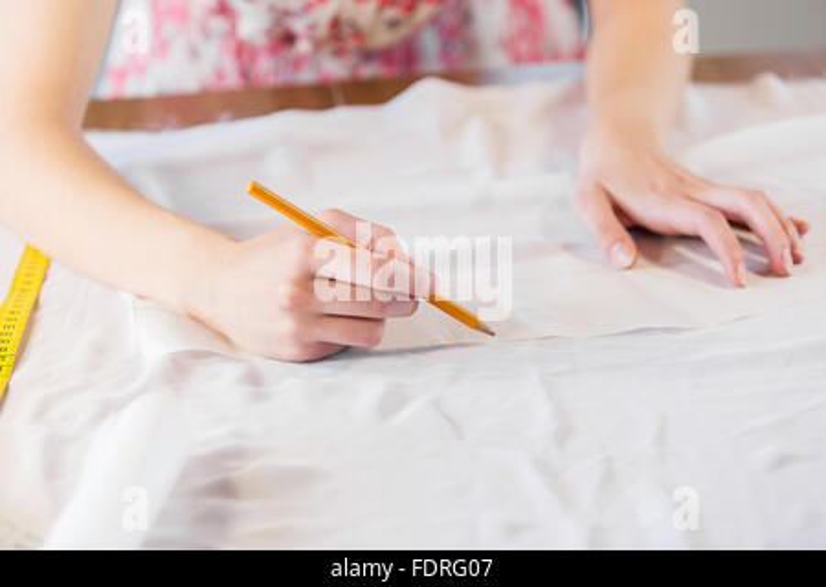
how long is the thing, the yellow pencil seen at (344, 239)
[centimetres] Answer: 16.5 centimeters
How far does the camera sit from the yellow pencil seen at (344, 239) in centimetres? Answer: 84.8 centimeters
